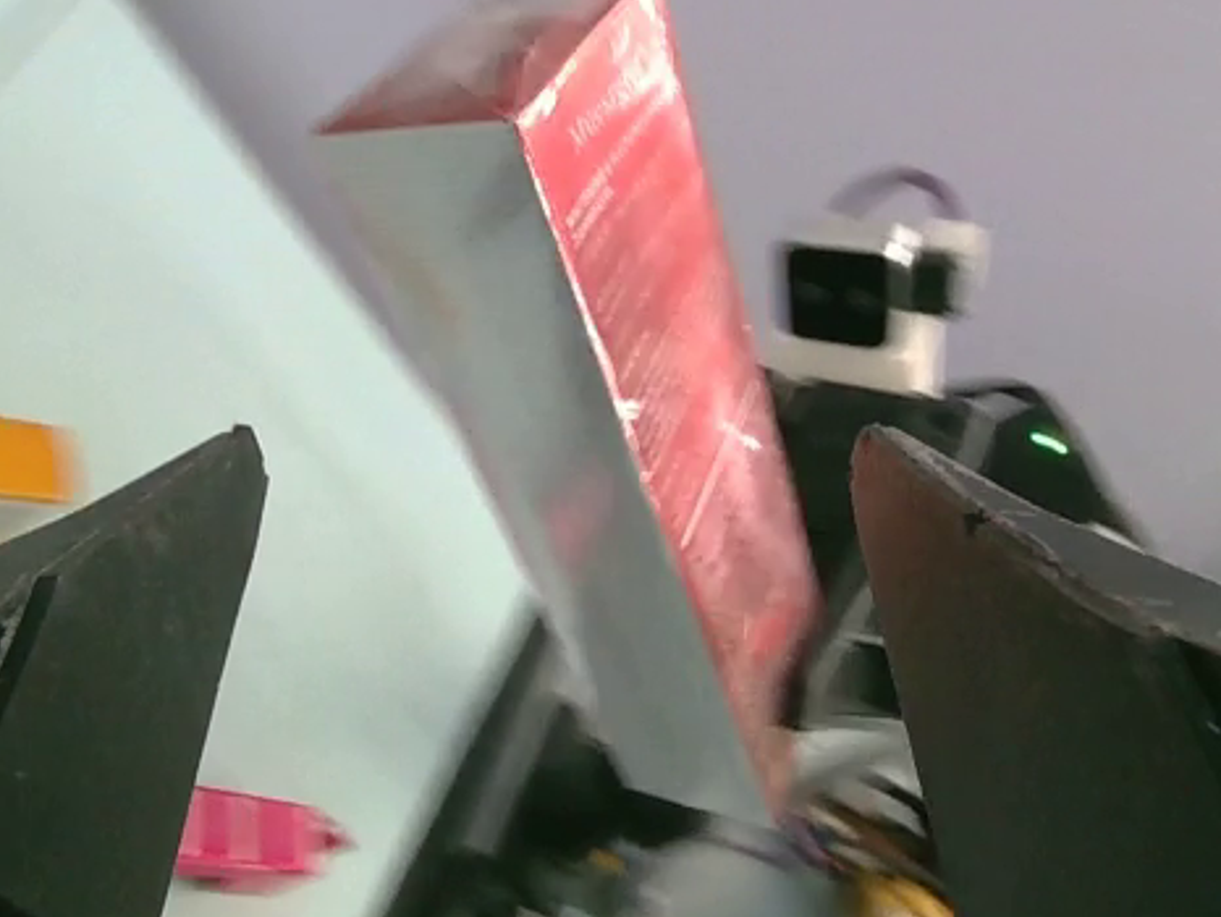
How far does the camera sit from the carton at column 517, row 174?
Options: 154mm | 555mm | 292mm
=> 154mm
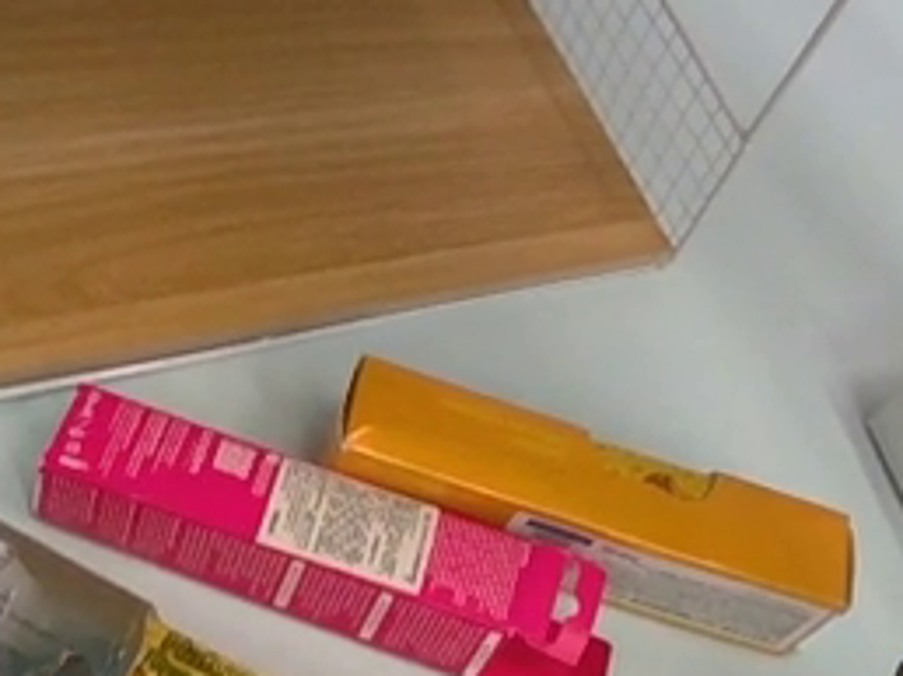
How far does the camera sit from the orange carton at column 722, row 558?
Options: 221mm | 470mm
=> 470mm
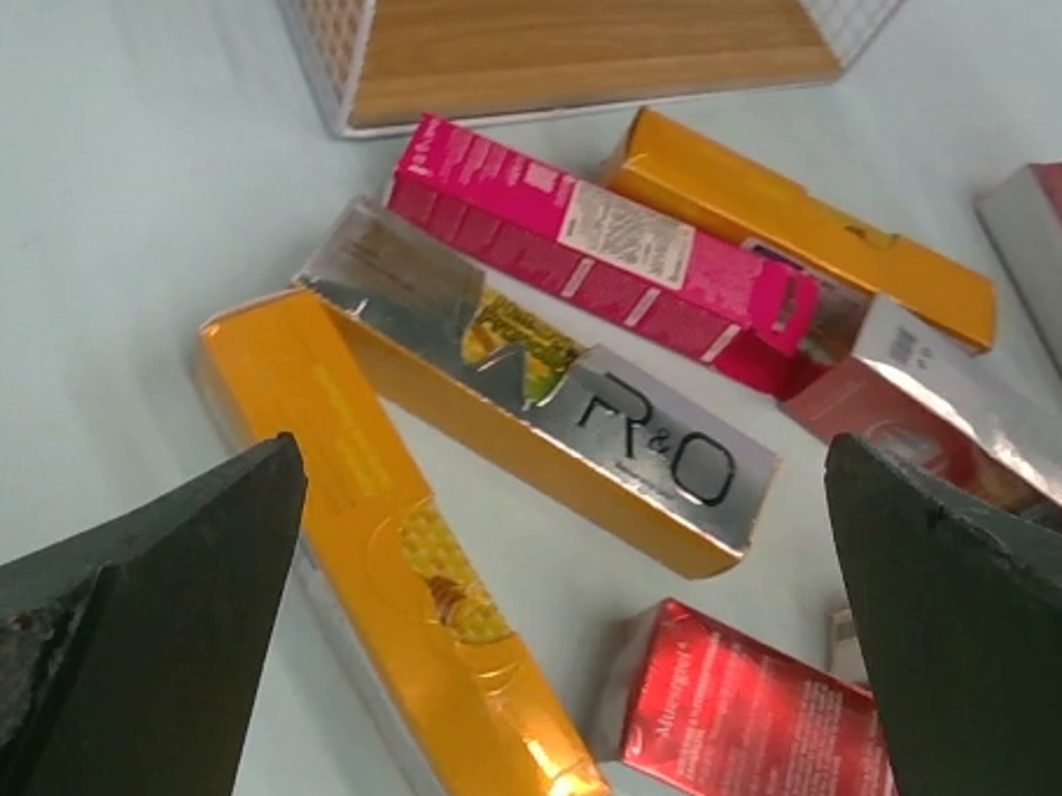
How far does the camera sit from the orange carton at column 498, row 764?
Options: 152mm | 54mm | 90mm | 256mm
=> 256mm
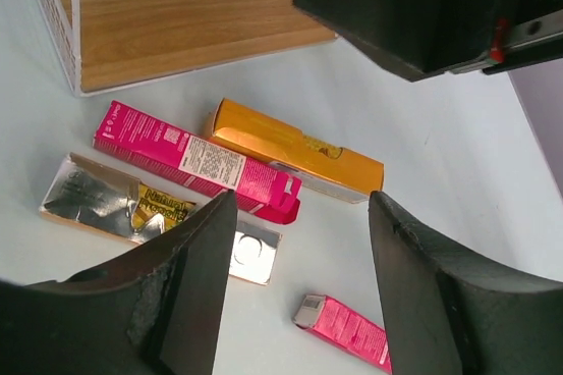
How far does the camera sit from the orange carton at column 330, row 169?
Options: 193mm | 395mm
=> 395mm
